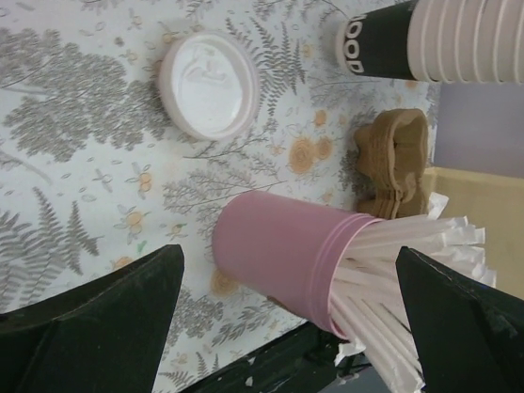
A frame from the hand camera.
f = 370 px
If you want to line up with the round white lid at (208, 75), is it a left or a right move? Aligning the TCP with the round white lid at (208, 75) requires a shift to the left.
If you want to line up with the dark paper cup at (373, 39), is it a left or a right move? Measured against the claw, the dark paper cup at (373, 39) lies right.
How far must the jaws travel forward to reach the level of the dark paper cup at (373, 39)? In the gripper's forward direction, the gap from the tips to the dark paper cup at (373, 39) measures 12 in.
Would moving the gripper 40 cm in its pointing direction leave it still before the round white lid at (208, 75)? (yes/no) No.
